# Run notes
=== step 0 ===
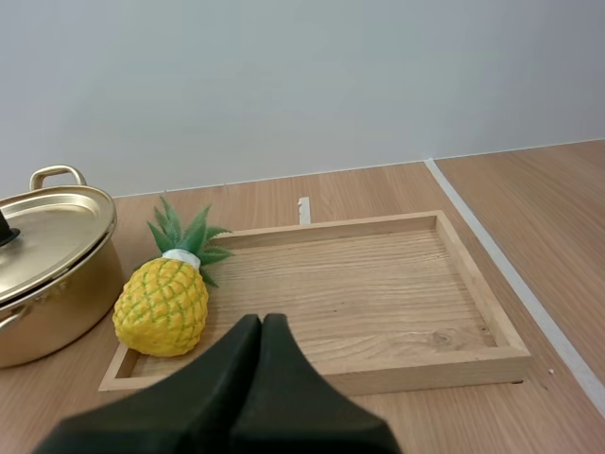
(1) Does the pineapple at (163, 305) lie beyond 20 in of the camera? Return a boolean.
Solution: false
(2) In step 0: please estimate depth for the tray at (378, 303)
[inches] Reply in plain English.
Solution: That's 10.8 in.
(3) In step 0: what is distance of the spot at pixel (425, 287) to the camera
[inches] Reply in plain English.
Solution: Roughly 11.1 in from the viewpoint.
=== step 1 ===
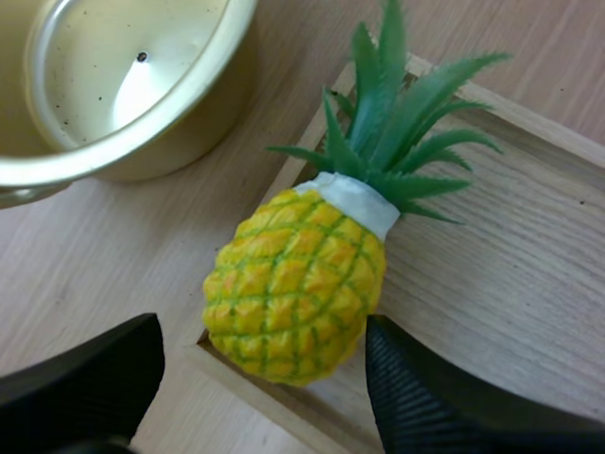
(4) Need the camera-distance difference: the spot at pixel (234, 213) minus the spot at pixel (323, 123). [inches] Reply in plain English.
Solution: 0.9 in more distance.
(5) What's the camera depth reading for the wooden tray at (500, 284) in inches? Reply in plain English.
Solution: Roughly 6.1 in.
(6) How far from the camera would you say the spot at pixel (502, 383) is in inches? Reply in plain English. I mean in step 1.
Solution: 5.9 in from the camera.
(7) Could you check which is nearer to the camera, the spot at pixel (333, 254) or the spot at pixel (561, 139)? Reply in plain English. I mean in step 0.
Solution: The closer one is the spot at pixel (333, 254).
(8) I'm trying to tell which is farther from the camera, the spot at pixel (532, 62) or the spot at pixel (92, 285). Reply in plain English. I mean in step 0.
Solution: The spot at pixel (532, 62) is deeper.
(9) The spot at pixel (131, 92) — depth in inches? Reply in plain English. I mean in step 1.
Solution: Roughly 7.7 in from the viewpoint.
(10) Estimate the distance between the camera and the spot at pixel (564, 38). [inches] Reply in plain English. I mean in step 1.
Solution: Around 6.8 in.
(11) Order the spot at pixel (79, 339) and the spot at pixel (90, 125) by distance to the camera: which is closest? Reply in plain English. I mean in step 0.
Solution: the spot at pixel (79, 339)
